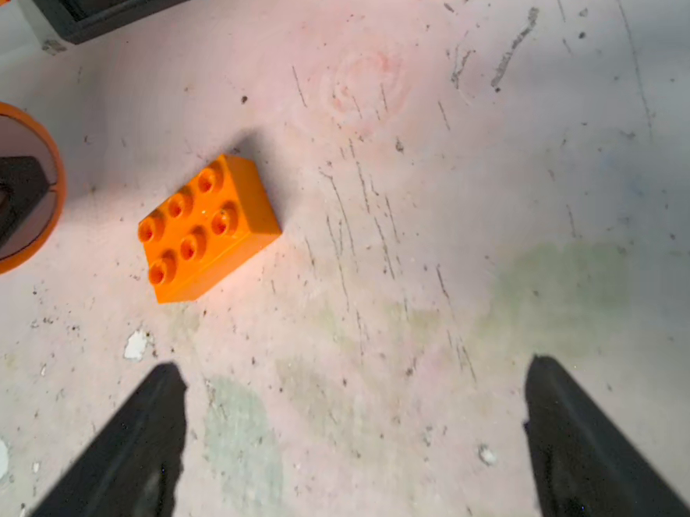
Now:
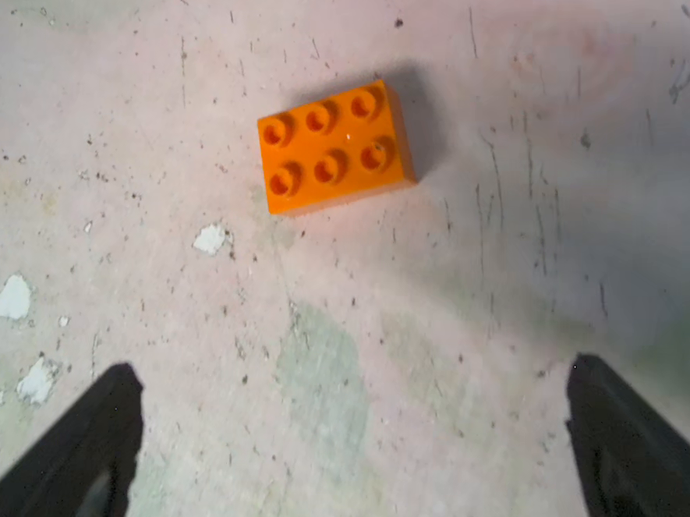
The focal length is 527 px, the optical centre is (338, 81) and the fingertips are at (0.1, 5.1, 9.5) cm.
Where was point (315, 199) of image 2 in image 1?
[191, 276]
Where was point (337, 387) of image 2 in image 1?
[254, 448]
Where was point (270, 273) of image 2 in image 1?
[185, 359]
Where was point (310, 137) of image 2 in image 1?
[175, 223]
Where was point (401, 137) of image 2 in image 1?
[252, 196]
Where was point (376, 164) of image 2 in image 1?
[224, 228]
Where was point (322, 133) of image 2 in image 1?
[182, 216]
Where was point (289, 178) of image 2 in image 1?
[165, 266]
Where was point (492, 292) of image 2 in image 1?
[356, 309]
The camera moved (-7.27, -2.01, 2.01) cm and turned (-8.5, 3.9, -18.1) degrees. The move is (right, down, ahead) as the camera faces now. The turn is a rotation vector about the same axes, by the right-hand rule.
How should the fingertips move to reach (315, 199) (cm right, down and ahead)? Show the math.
Same point in image 1: (191, 276)
Lens distortion: small
Corrected for the turn = (191, 276) rotated by (8.5, -3.9, 18.1) degrees = (117, 137)
Disparity in x = 117 - 315 = -198 px
Pixels from centre = 117 - 338 = -221 px
Depth = (focal length · move right - pixels from centre · move ahead) / disparity = (527 · (-7.27) - (-221) · 2.01) / (-198) = (-3831.29 - (-444.21)) / (-198) = -3387.08 / (-198) = 17.1 cm
Right of the camera ≈ -0.8 cm
Down from the camera ≈ 3.6 cm
From the fingertips = (right, down, depth) - fingertips = (-0.8, 3.6, 17.1) - (0.1, 5.1, 9.5) = (-0.9, -1.5, 7.6) cm
Between the fingers? no
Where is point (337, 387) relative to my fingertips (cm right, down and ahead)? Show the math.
Same point in image 1: (254, 448)
Lens distortion: small
Corrected for the turn = (254, 448) rotated by (8.5, -3.9, 18.1) degrees = (134, 303)
Disparity in x = 134 - 337 = -203 px
Pixels from centre = 134 - 338 = -204 px
Depth = (focal length · move right - pixels from centre · move ahead) / disparity = (527 · (-7.27) - (-204) · 2.01) / (-203) = (-3831.29 - (-410.04)) / (-203) = -3421.25 / (-203) = 16.9 cm
Right of the camera ≈ -0.1 cm
Down from the camera ≈ 9.2 cm
From the fingertips = (right, down, depth) - fingertips = (-0.1, 9.2, 16.9) - (0.1, 5.1, 9.5) = (-0.2, 4.1, 7.4) cm
Between the fingers? no
